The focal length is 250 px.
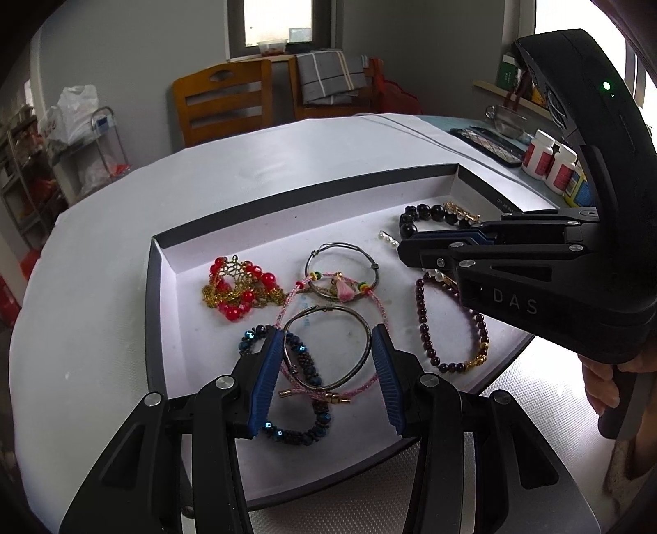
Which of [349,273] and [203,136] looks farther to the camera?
[203,136]

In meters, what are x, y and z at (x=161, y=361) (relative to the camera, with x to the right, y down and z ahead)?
(-0.085, 0.046, 0.103)

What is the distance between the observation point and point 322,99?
884mm

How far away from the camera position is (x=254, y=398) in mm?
74

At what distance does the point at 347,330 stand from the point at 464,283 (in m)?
0.08

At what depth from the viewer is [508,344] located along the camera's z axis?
0.449 ft

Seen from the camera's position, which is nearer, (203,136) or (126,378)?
(126,378)

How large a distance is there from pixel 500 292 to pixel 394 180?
0.537ft

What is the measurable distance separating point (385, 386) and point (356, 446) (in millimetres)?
45

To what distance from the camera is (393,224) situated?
0.701 feet

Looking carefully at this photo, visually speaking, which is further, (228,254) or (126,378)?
(228,254)

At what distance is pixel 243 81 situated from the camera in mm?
769

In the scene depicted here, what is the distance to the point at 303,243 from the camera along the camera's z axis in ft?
0.64

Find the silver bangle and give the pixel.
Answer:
(327, 349)

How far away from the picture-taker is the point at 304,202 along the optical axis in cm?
18.8

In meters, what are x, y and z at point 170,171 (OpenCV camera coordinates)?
(-0.240, -0.153, 0.309)

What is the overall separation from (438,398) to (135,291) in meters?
0.22

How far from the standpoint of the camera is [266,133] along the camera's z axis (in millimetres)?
384
